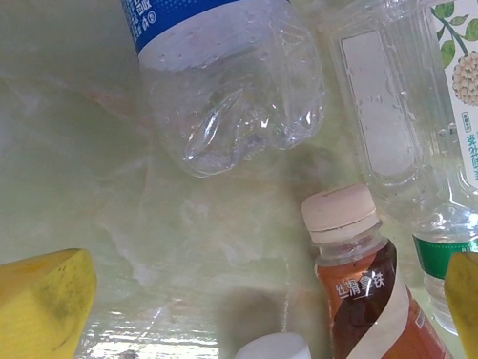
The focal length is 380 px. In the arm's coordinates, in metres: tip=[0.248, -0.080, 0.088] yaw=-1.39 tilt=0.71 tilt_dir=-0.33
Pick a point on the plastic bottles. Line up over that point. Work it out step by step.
Plastic bottles: at (218, 26)
Spot straight below the gripper: (204, 211)
Gap right in the picture ≈ -0.010 m (measured parallel to the ground, though from here the point appears right of the landing spot)
Gap up in the picture ≈ 0.061 m
Picture right, in the arm's axes = (cos(yaw), sin(yaw)) = (cos(-1.39), sin(-1.39)) = (0.180, -0.984)
Picture up, in the arm's axes = (-sin(yaw), cos(yaw)) = (0.984, 0.180)
Move = gap right × picture right + gap up × picture up = -0.010 × (0.180, -0.984) + 0.061 × (0.984, 0.180) = (0.058, 0.021) m
New position = tip + move = (0.248, -0.080) + (0.058, 0.021) = (0.306, -0.059) m
Length of the move = √(0.058² + 0.021²) = 0.062 m
Already lined up (within 0.02 m)? 0.062 ≥ 0.02, so no
